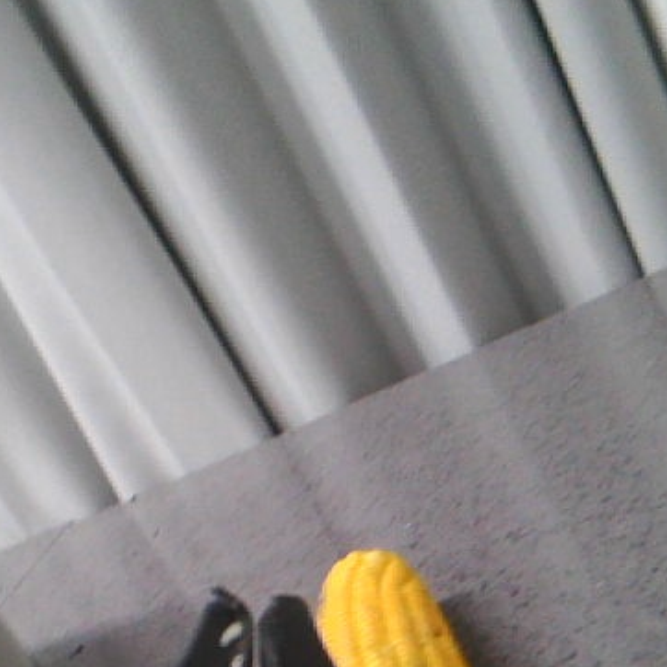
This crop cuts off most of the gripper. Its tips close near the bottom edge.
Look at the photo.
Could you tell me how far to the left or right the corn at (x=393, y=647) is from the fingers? right: 4.4 cm
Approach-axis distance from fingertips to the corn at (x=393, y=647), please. ~13.0 cm
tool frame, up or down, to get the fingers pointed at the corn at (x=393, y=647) down
